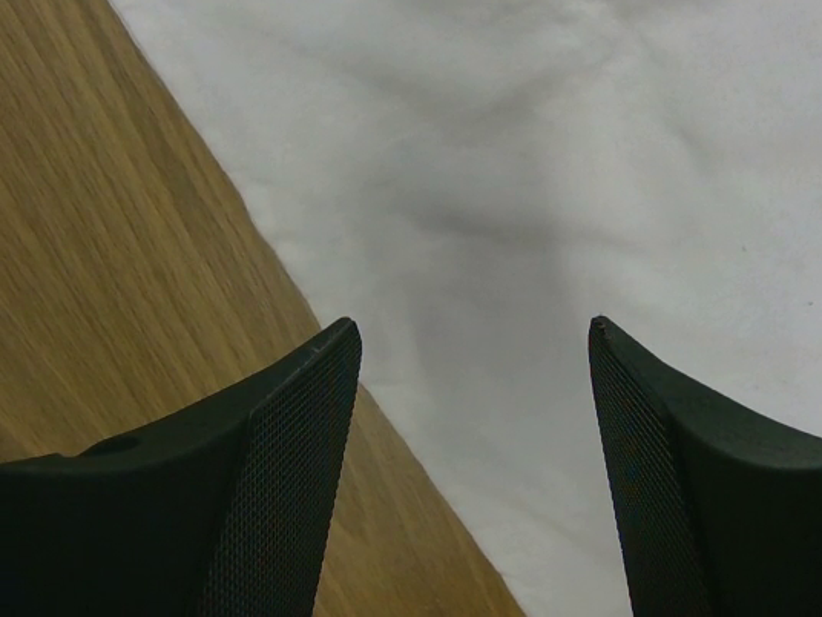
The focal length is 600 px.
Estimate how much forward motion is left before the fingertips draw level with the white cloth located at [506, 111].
Approx. 5.9 centimeters.
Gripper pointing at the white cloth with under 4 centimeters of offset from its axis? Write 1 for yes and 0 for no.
1
